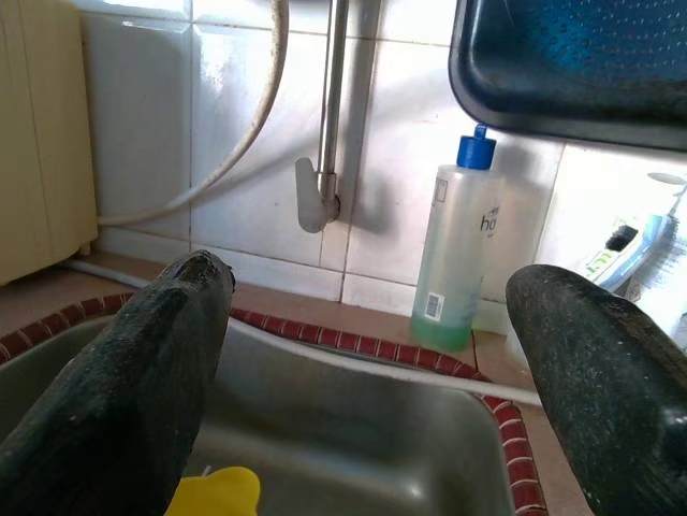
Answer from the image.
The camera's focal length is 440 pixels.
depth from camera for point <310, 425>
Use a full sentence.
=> The z-distance from the camera to point <310, 425> is 43.0 cm.
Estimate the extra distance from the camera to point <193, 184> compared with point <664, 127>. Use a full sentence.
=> The front-to-back separation from point <664, 127> back to point <193, 184> is 17.7 cm.
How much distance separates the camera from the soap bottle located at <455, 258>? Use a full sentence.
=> From where the picture was taken, the soap bottle located at <455, 258> is about 38.6 cm away.
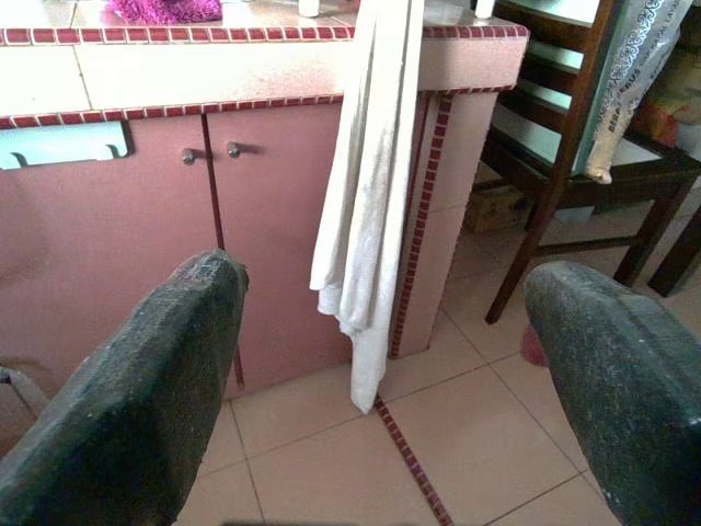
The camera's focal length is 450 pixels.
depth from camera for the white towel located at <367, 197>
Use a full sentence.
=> The z-distance from the camera to the white towel located at <367, 197> is 61.7 cm.
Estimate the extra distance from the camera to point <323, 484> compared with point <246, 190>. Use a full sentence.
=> The front-to-back separation from point <246, 190> back to point <323, 484> is 19.4 cm.
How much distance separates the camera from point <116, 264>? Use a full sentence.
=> From where the picture was taken, point <116, 264> is about 64.0 cm away.
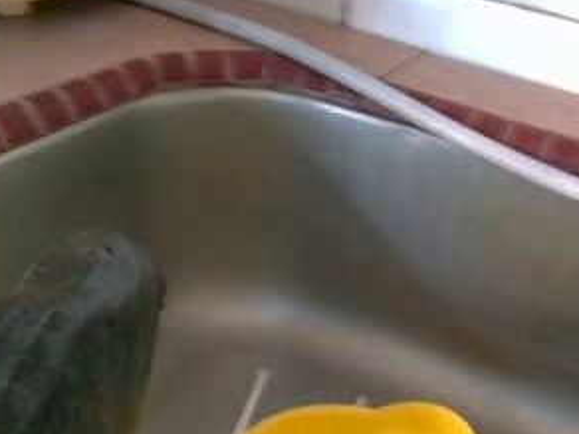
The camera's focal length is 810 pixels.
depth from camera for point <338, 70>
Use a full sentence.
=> The z-distance from the camera to point <338, 70> is 40.0 cm.
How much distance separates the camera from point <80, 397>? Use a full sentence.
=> From where the picture was taken, point <80, 397> is about 7.2 cm away.
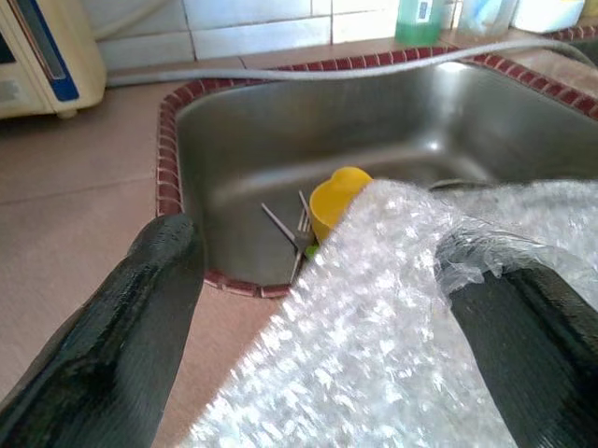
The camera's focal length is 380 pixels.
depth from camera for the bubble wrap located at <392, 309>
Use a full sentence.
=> The z-distance from the camera to the bubble wrap located at <392, 309> is 12.2 cm.
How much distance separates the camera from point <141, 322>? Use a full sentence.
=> From where the picture was taken, point <141, 322> is about 6.4 cm away.
